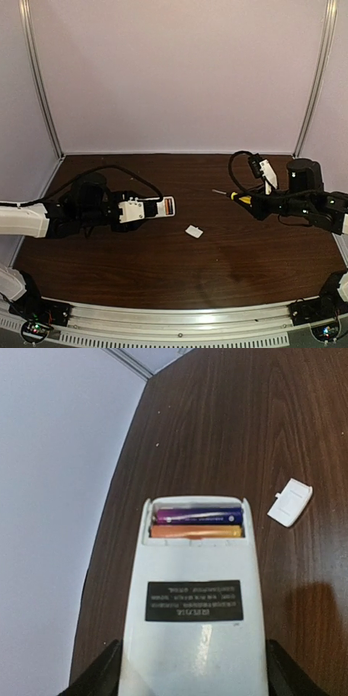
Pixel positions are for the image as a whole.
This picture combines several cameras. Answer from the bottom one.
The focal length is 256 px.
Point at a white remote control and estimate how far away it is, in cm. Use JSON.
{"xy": [195, 605], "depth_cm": 9.3}
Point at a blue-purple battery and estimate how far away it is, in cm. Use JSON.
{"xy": [198, 516], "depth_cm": 12.7}
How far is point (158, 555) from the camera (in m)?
0.108
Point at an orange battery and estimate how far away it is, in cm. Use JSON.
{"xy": [197, 531], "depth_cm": 11.9}
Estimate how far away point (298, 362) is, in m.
0.316
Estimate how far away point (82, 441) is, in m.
0.582
